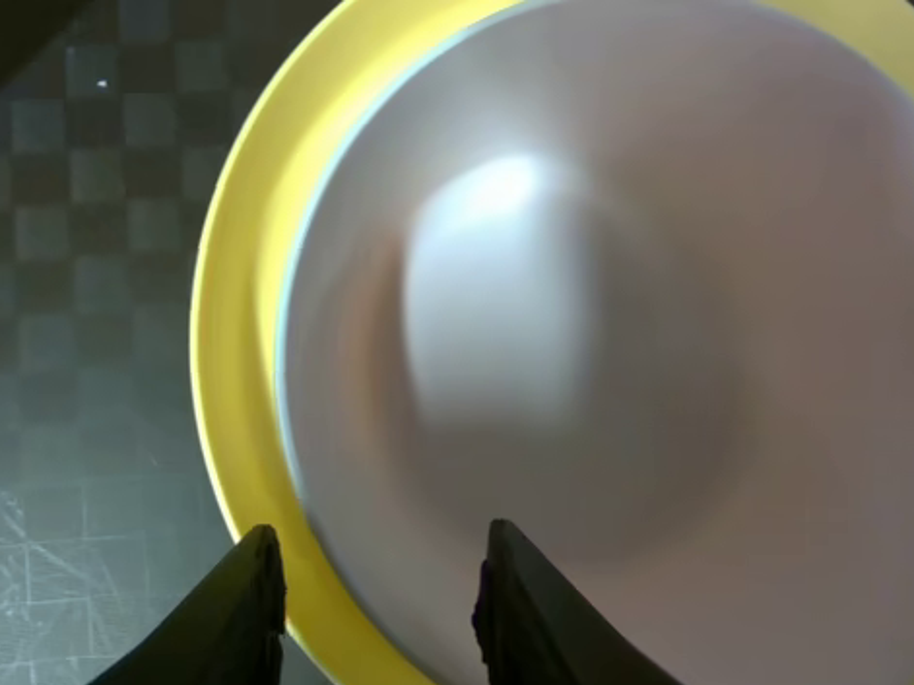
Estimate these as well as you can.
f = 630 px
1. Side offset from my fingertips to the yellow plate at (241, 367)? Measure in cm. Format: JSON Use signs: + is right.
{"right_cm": -2.5}
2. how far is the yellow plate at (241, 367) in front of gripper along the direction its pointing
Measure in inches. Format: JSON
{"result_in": 1.5}
